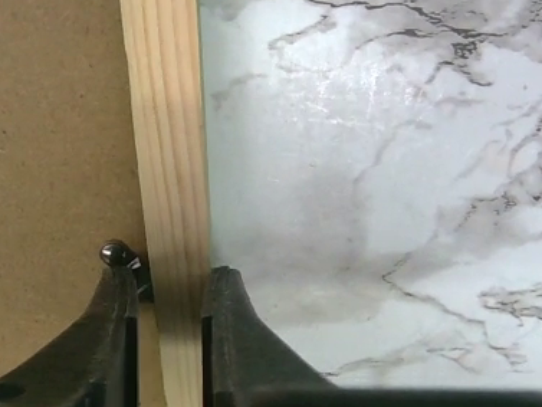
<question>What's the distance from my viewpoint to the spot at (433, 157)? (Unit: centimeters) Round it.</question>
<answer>Estimated at 15 cm.</answer>
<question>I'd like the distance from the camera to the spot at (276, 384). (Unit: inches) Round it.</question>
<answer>Its depth is about 3 in.</answer>
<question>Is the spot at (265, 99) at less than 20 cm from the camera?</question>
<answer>yes</answer>
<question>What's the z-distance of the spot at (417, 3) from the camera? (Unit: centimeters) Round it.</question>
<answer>That's 13 cm.</answer>
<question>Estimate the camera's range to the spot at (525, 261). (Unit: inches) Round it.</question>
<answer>Around 7 in.</answer>
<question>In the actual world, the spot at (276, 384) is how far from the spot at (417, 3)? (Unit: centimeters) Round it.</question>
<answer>I get 10 cm.</answer>
